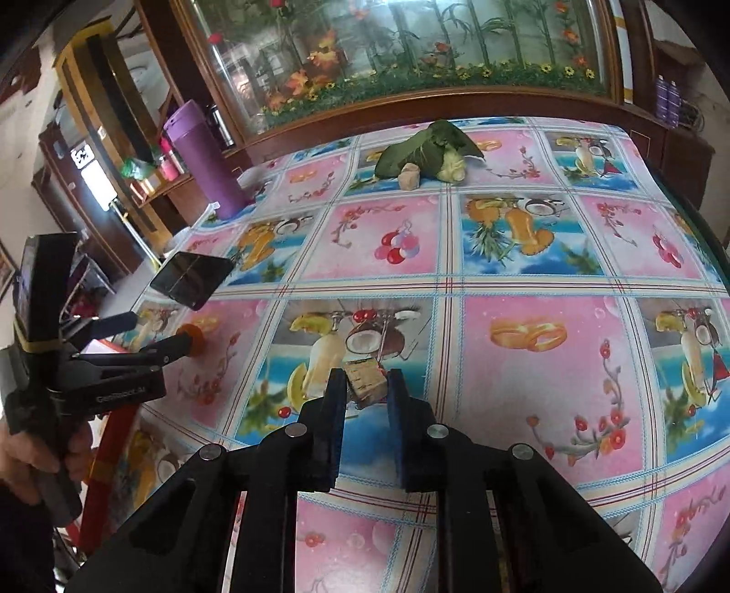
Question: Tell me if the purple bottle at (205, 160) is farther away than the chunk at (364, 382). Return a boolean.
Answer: True

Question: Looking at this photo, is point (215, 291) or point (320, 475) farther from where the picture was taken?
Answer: Point (215, 291).

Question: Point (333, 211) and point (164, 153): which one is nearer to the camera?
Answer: Point (333, 211).

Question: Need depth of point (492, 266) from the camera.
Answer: 0.200 m.

